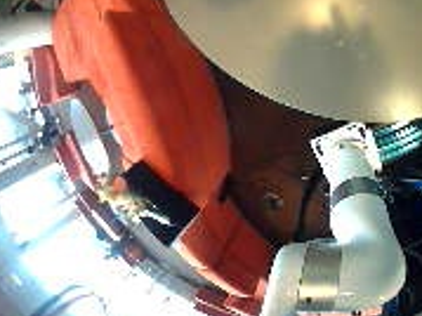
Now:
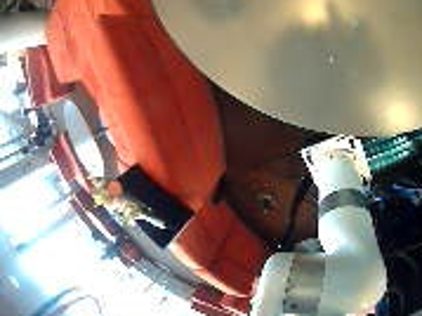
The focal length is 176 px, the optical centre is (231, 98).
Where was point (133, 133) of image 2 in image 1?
[139, 129]
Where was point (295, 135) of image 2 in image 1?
[300, 133]
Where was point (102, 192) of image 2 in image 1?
[107, 188]
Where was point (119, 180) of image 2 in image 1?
[124, 176]
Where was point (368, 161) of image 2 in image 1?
[379, 152]
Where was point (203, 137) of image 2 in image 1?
[210, 135]
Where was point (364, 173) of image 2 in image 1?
[374, 163]
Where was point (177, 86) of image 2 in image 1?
[184, 82]
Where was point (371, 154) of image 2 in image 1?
[380, 145]
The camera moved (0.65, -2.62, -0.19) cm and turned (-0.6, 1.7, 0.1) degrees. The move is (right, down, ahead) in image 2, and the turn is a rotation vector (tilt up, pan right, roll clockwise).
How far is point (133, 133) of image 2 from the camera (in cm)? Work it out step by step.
Same point in image 1: (139, 129)
Lens distortion: too large to triangulate
Depth by eye ≈ 71.4 cm
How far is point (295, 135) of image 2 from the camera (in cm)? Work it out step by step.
Same point in image 1: (300, 133)
Lens distortion: small
With the camera's turn undone = (300, 133) rotated by (0.6, -1.7, -0.1) degrees = (294, 131)
Shift in y = 131 - 135 = -4 px, too small to triangulate
Depth by eye ≈ 105.2 cm
